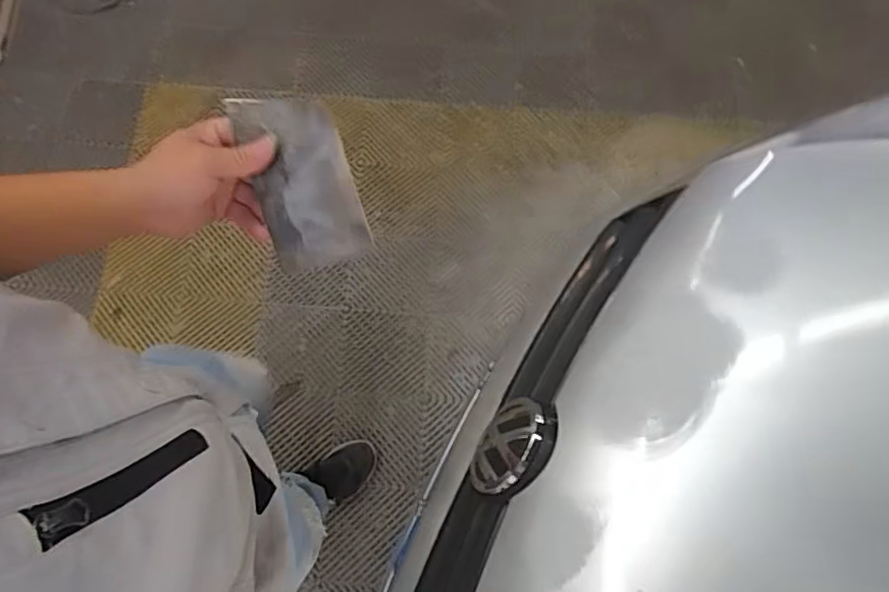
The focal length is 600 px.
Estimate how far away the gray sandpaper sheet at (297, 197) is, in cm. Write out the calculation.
Endpoints: (273, 98), (333, 265)
Real size ~ 13.2 cm
Size in pixels = sqrt((333 - 273)**2 + (265 - 98)**2) = 177 px
Depth = focal length * real size / size in pixels = 600 * 13.2 / 177 = 44.7 cm
